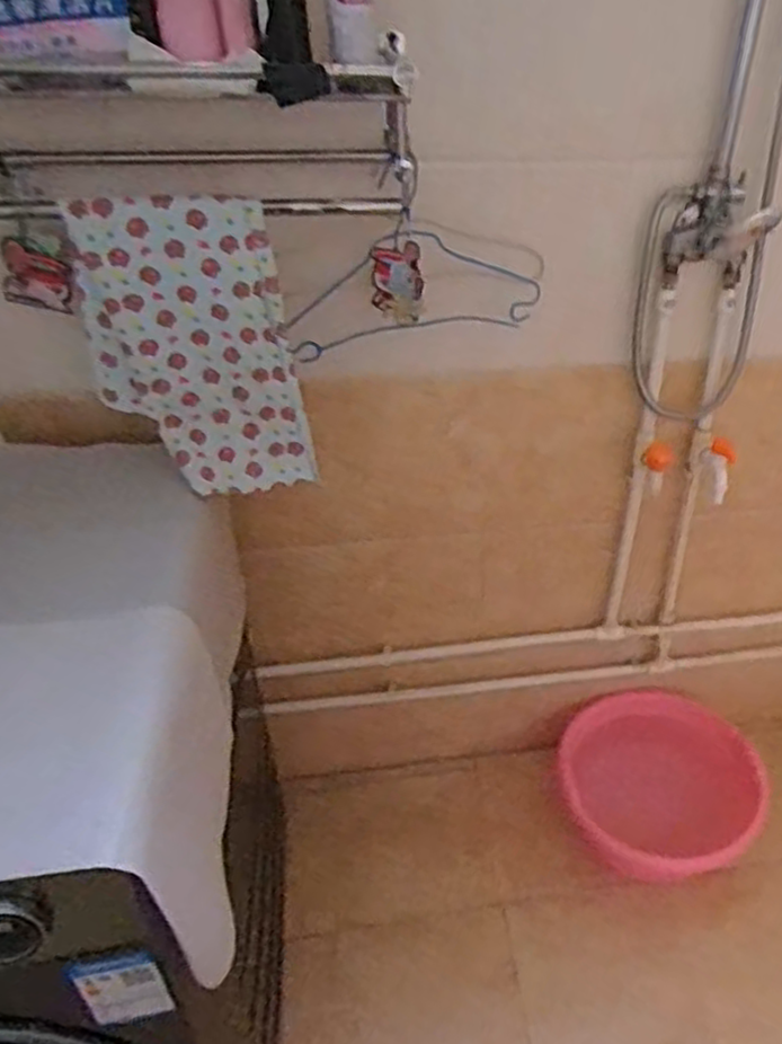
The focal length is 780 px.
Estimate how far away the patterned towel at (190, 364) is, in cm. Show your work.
Endpoints: (158, 197), (219, 496)
Physical size ≈ 35.9 cm
Apparent size = sqrt((219 - 158)^2 + (496 - 197)^2) = 305 px
Distance = focal length * physical size / apparent size = 780 * 35.9 / 305 = 91.8 cm
